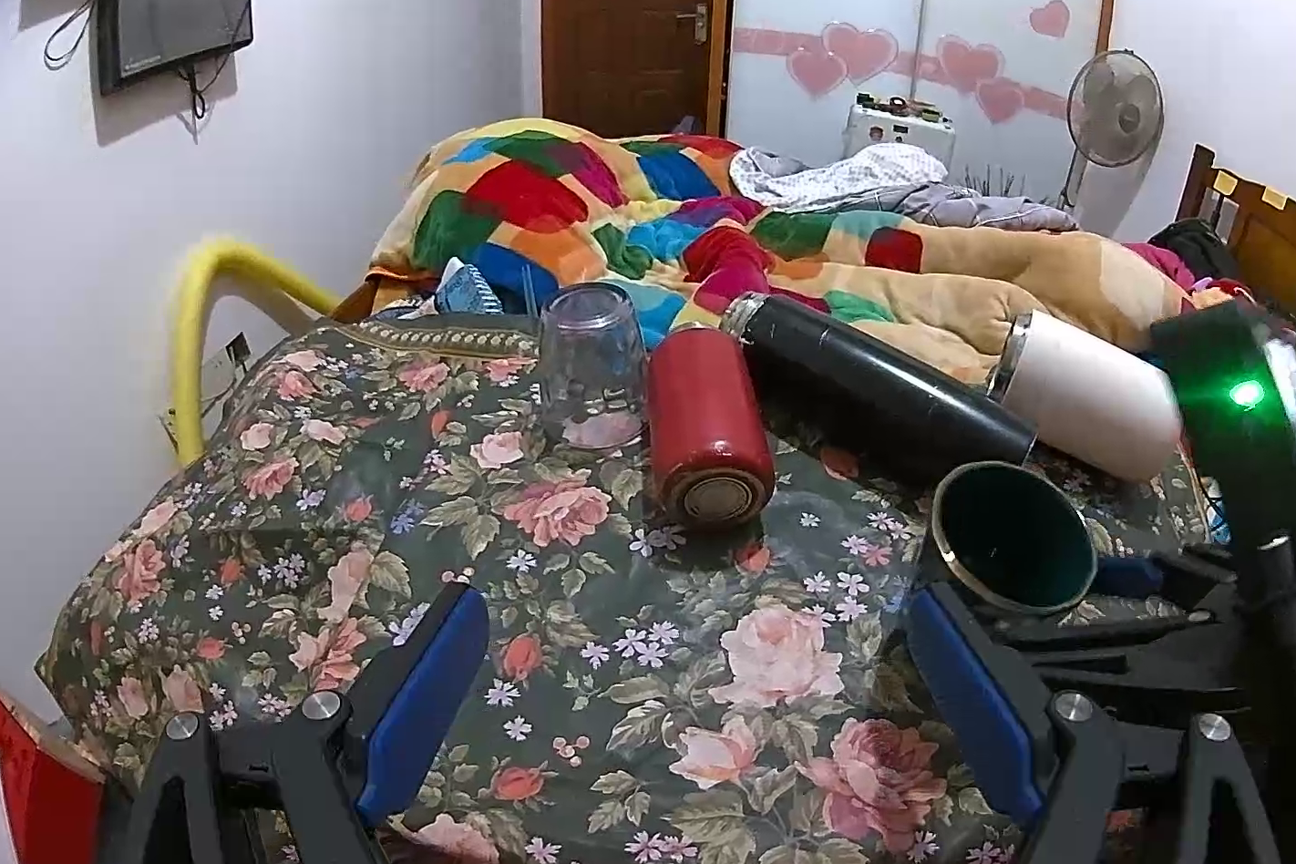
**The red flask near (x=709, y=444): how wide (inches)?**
2.2 in

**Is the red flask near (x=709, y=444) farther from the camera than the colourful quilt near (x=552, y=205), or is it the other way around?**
The colourful quilt

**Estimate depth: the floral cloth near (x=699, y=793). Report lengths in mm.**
195 mm

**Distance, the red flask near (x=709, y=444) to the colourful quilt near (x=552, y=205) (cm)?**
59.2 cm

